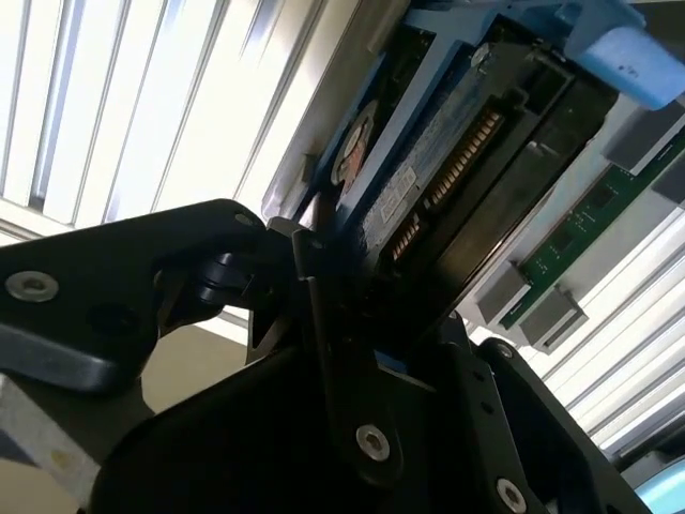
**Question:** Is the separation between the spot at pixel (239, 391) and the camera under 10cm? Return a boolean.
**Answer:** true

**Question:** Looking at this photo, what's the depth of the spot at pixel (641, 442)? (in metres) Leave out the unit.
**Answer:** 0.350

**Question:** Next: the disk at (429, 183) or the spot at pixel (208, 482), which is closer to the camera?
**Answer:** spot at pixel (208, 482)

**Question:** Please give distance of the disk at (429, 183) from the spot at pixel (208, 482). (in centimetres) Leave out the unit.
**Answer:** 7.6

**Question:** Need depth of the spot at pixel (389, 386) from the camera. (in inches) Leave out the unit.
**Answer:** 3.5

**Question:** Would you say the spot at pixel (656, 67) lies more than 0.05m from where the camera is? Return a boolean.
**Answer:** true

